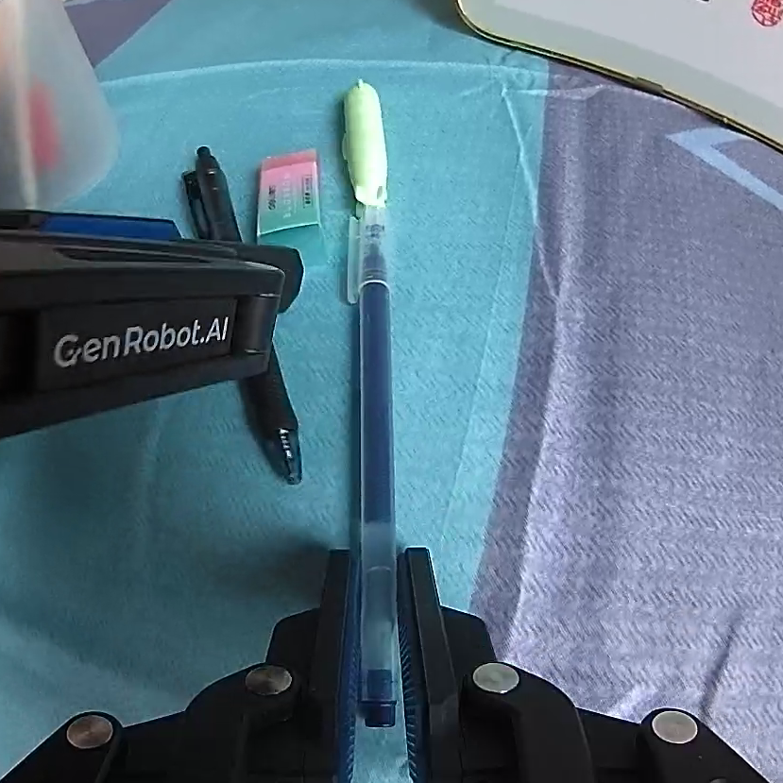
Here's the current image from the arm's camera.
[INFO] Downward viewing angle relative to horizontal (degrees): 61°
